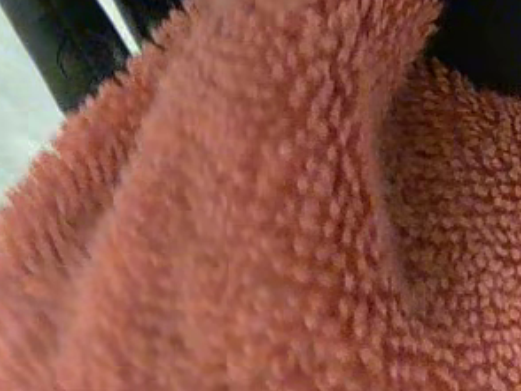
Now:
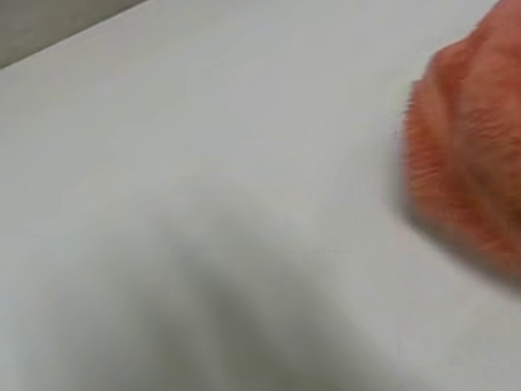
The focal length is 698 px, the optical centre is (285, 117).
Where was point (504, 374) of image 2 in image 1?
out of view
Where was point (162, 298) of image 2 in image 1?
out of view
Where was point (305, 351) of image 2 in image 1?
out of view
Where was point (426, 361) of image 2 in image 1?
out of view
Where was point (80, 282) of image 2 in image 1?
out of view
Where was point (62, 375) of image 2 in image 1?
out of view
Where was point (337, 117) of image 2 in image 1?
out of view
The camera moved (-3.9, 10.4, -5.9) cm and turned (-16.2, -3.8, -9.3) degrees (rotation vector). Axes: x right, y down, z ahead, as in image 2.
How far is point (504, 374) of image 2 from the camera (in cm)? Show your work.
Same point in image 1: out of view, so can't triangulate
Estimated depth: about 21.4 cm
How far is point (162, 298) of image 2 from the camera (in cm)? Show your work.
Same point in image 1: out of view, so can't triangulate
Estimated depth: about 27.9 cm
